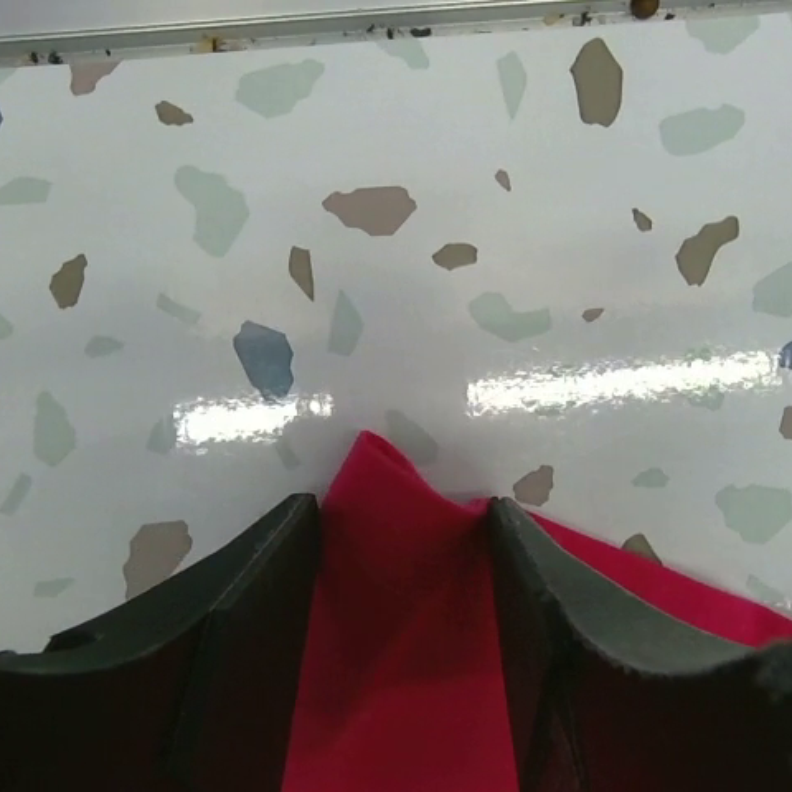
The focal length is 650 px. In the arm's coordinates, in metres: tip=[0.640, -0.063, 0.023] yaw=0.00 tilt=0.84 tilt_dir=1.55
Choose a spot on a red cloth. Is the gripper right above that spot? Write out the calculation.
Red cloth: pixel (400, 708)
Spot straight below the gripper: (402, 507)
Error right in the picture: about -0.001 m
Error up in the picture: about -0.046 m
Picture right, in the arm's axes = (cos(yaw), sin(yaw)) = (cos(0.00), sin(0.00)) = (1.000, 0.000)
Picture up, in the arm's axes = (-sin(yaw), cos(yaw)) = (0.000, 1.000)
Move = error right * picture right + error up * picture up = -0.001 * (1.000, 0.000) + (-0.046) * (0.000, 1.000) = (-0.001, -0.046) m
Goal = tip + move = (0.640, -0.063) + (-0.001, -0.046) = (0.639, -0.109) m
Length of the move = sqrt((-0.001)^2 + (-0.046)^2) = 0.046 m
Lined up (within 0.02 m)? 0.046 >= 0.02, so no
